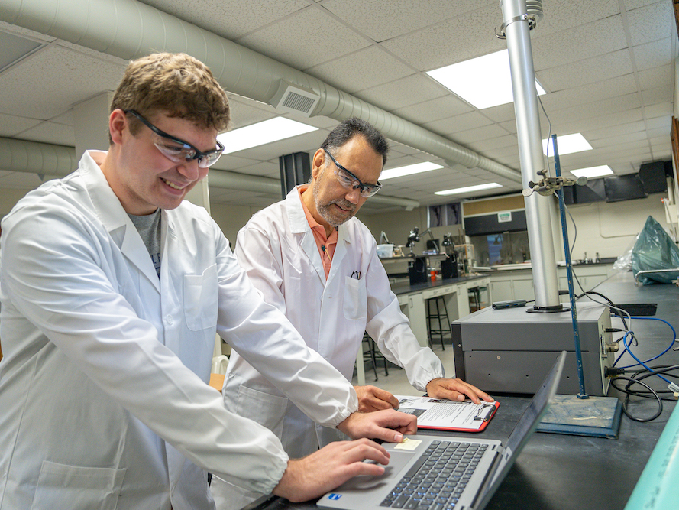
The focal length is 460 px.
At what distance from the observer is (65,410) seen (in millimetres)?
846

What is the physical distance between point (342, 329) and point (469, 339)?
0.40 metres

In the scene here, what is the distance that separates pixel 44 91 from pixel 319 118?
220 cm

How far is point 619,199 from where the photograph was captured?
368 inches

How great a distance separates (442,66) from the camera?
11.6ft

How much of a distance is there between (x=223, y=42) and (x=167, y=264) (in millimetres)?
2258

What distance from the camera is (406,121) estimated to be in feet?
15.5

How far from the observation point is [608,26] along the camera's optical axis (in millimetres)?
3148

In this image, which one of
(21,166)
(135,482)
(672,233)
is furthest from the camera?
(672,233)

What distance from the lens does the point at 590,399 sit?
1095mm

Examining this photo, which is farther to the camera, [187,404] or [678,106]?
[678,106]

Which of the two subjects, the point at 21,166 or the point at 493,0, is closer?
the point at 493,0

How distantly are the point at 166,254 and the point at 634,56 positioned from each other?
4.13 meters

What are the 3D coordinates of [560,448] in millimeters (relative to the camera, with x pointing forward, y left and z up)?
(898, -428, -374)

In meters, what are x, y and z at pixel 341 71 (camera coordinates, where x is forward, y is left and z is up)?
(3.53, -0.02, 1.40)

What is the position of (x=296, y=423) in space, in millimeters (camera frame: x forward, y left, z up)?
(1392, 129, -507)

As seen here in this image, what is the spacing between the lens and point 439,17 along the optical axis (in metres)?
2.84

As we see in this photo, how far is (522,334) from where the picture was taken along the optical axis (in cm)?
125

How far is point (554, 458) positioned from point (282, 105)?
9.72 ft

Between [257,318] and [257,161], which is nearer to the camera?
[257,318]

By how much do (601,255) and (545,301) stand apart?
389 inches

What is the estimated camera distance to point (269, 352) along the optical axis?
1.08 metres

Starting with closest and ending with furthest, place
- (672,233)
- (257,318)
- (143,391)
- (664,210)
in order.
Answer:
(143,391), (257,318), (672,233), (664,210)
